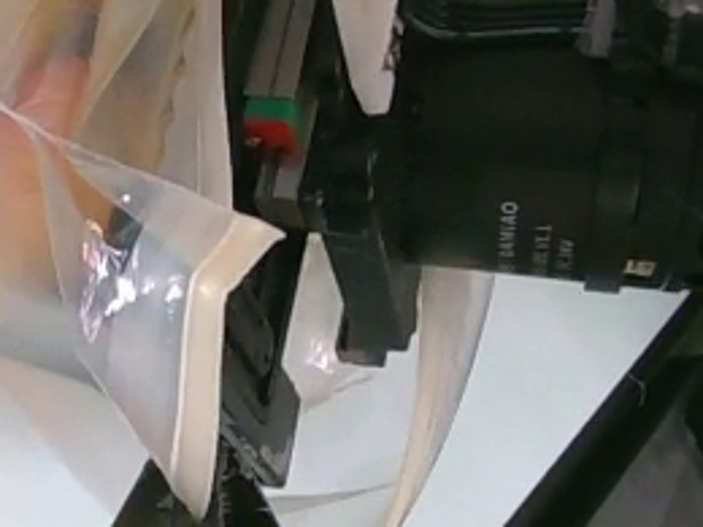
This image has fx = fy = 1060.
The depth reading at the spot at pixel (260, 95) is 6 inches.
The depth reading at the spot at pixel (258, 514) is 4 inches.
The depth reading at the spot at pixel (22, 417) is 12 inches.
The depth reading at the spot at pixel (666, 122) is 7 inches.
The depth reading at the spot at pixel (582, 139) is 7 inches.
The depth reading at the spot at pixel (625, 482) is 19 inches.
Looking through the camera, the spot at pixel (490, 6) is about 7 inches away.
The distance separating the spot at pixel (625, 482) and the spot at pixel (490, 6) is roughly 14 inches.
